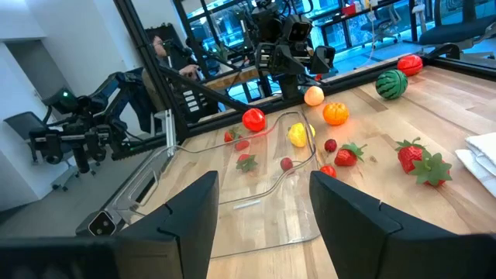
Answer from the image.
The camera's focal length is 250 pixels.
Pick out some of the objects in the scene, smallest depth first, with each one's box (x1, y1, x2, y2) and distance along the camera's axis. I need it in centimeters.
1. white cloth: [456, 133, 496, 197], 28.9 cm
2. red strawberry: [409, 150, 452, 186], 29.2 cm
3. red strawberry: [395, 137, 424, 174], 32.8 cm
4. clear plastic container: [112, 112, 319, 257], 38.3 cm
5. red strawberry: [334, 143, 367, 166], 38.4 cm
6. red strawberry: [280, 157, 293, 171], 44.0 cm
7. red strawberry: [325, 139, 337, 153], 44.3 cm
8. red strawberry: [236, 154, 257, 173], 48.7 cm
9. yellow lemon: [288, 122, 315, 147], 49.4 cm
10. orange fruit: [322, 102, 350, 126], 51.8 cm
11. green watermelon: [375, 70, 408, 99], 52.9 cm
12. red strawberry: [235, 140, 250, 151], 60.3 cm
13. red tomato: [242, 108, 266, 132], 64.8 cm
14. red strawberry: [224, 127, 240, 143], 67.3 cm
15. black office chair: [419, 0, 496, 58], 185.5 cm
16. black office chair: [4, 112, 79, 191], 271.7 cm
17. black office chair: [360, 4, 401, 48], 320.7 cm

